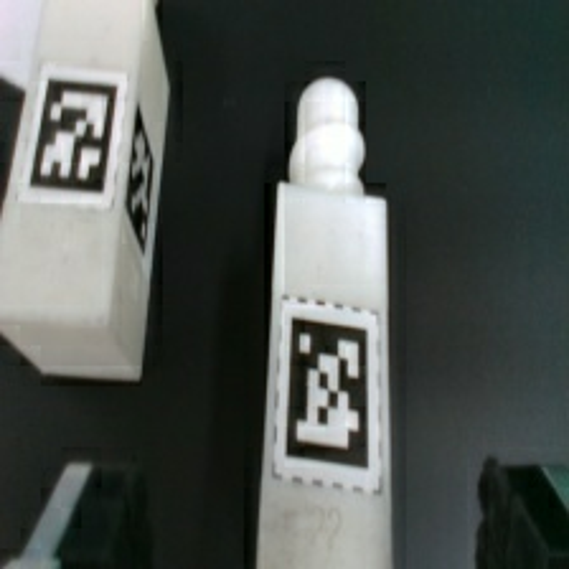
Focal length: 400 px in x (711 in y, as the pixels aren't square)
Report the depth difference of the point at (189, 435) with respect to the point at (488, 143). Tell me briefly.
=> -1.2 inches.
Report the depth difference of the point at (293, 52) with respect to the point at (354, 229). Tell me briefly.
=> 1.9 inches.
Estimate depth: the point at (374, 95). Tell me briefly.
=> Depth: 6.2 inches.
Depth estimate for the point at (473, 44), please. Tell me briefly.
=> Roughly 6.5 inches from the viewpoint.
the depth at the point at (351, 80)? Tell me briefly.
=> 6.2 inches or so.
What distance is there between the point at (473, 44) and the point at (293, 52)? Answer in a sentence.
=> I get 2.9 inches.
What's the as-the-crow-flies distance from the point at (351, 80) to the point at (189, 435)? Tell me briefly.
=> Estimated: 3.8 inches.
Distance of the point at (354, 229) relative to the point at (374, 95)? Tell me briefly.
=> Around 2.4 inches.
